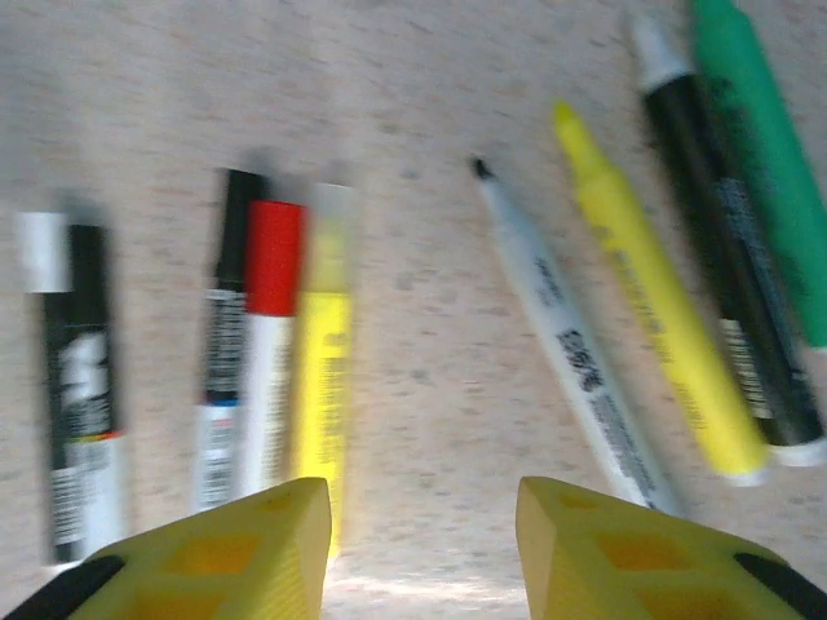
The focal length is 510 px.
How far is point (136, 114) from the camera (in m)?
0.19
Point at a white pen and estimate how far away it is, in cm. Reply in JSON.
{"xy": [618, 442], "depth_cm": 15.3}
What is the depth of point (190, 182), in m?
0.19
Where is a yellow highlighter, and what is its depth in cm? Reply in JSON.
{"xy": [716, 407], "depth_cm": 14.1}
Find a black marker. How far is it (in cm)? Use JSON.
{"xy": [719, 213], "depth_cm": 13.8}
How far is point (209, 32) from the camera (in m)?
0.18
